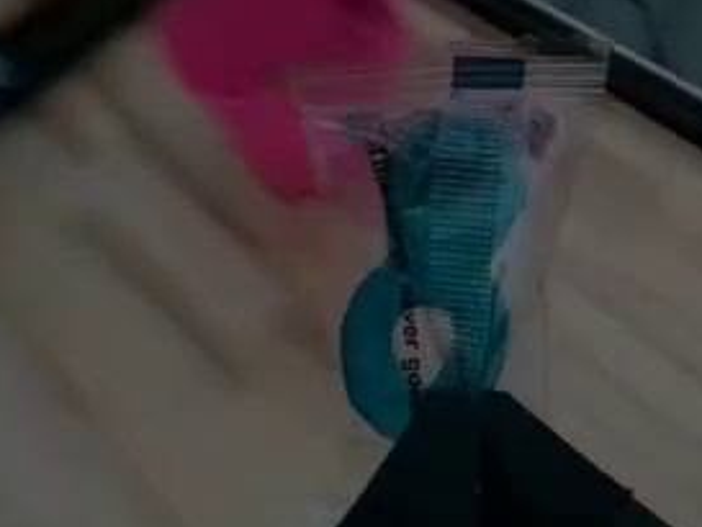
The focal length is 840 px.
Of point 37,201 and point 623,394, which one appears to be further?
point 37,201

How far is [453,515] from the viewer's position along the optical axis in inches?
2.72

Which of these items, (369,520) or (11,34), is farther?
(11,34)

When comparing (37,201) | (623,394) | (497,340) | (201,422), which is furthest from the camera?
(37,201)

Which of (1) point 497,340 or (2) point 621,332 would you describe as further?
(2) point 621,332

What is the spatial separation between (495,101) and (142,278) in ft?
1.510

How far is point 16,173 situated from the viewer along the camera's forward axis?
64.3 cm

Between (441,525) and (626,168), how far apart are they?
499 mm

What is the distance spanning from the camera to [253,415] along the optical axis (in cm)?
49.4

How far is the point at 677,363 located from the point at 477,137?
1.206 ft

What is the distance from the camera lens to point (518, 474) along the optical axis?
7.8cm

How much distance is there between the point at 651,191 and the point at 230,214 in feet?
0.912

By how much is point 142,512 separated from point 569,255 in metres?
0.292

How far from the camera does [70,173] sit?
631mm

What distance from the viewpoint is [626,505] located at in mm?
71

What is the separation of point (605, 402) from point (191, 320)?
10.24 inches

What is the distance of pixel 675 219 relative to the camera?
1.640ft

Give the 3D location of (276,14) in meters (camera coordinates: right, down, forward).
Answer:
(-0.050, -0.169, 0.572)

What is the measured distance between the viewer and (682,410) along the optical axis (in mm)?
438

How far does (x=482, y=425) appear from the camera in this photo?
0.298 feet

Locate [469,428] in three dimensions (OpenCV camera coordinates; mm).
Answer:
(13, 18, 90)

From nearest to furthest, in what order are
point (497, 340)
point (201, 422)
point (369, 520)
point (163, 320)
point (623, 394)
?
1. point (369, 520)
2. point (497, 340)
3. point (623, 394)
4. point (201, 422)
5. point (163, 320)

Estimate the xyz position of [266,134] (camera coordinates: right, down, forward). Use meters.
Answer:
(-0.049, -0.075, 0.495)
